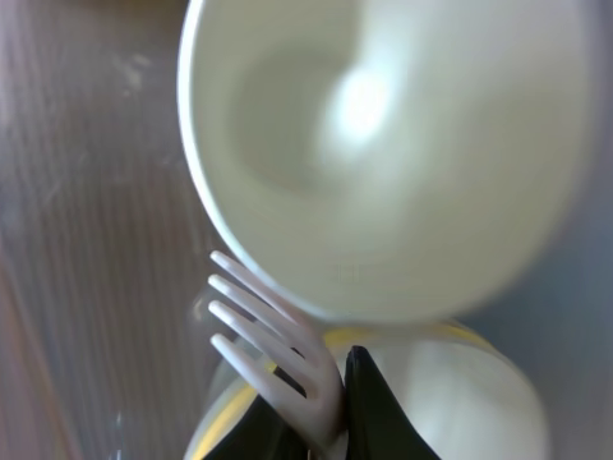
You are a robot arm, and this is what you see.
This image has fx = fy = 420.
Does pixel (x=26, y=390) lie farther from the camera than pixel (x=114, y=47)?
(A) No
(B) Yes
(B) Yes
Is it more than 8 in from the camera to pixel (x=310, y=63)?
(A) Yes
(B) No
(B) No
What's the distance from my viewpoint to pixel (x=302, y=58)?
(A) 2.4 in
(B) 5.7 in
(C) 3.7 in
(B) 5.7 in
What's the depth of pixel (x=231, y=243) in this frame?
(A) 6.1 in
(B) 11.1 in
(A) 6.1 in
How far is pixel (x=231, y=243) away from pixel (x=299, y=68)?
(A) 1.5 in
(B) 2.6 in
(B) 2.6 in
